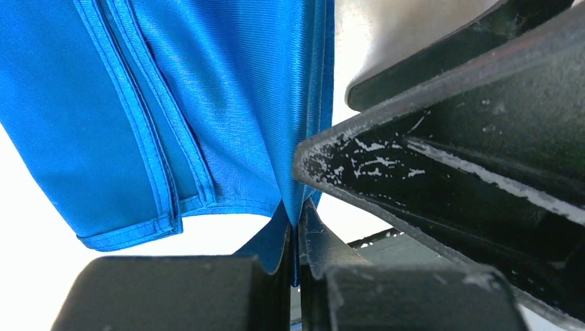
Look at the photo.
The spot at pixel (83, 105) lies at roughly 14.4 cm from the camera.
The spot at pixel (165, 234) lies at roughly 17.5 cm from the camera.
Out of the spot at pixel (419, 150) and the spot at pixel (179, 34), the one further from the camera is the spot at pixel (179, 34).
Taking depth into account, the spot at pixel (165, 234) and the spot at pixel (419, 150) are 15.5 cm apart.
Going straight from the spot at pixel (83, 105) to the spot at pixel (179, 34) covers 6.0 cm.
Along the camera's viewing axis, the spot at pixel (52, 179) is 15.6 cm out.
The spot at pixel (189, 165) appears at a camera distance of 16.5 cm.
